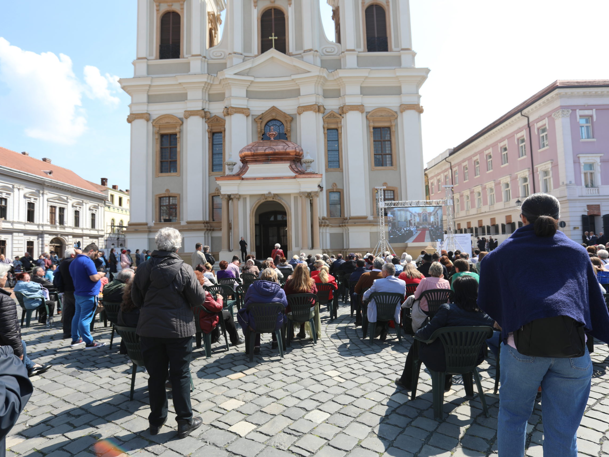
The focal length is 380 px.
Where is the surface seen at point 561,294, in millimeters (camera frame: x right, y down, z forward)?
(1480, 383, 2226)

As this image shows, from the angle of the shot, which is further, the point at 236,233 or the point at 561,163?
the point at 561,163

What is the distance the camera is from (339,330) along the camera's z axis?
771 centimetres

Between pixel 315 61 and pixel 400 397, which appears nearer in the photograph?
pixel 400 397

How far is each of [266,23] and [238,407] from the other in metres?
26.3

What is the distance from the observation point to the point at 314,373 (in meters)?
5.13

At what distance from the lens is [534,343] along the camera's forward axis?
88.7 inches

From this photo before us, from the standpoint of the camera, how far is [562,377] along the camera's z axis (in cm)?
230

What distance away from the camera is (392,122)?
23.4 m

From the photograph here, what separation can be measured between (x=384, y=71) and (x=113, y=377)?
22575 millimetres

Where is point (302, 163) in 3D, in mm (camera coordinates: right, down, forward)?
(-120, -3605, 21204)

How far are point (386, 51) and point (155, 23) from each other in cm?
1504

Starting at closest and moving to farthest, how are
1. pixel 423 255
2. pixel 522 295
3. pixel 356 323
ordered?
pixel 522 295
pixel 356 323
pixel 423 255

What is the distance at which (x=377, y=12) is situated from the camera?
25014 mm

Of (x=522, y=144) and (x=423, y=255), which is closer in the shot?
(x=423, y=255)

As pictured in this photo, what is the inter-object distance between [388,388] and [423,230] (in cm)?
1496

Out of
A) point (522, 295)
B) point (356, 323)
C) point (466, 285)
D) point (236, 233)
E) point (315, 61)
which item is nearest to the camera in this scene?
point (522, 295)

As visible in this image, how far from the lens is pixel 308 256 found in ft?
56.8

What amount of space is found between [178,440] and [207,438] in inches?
10.1

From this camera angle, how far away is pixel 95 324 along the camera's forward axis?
8686 millimetres

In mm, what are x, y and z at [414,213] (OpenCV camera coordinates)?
(5329, -727, 18661)

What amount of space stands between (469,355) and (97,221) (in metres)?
52.2

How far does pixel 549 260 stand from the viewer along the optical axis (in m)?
2.29
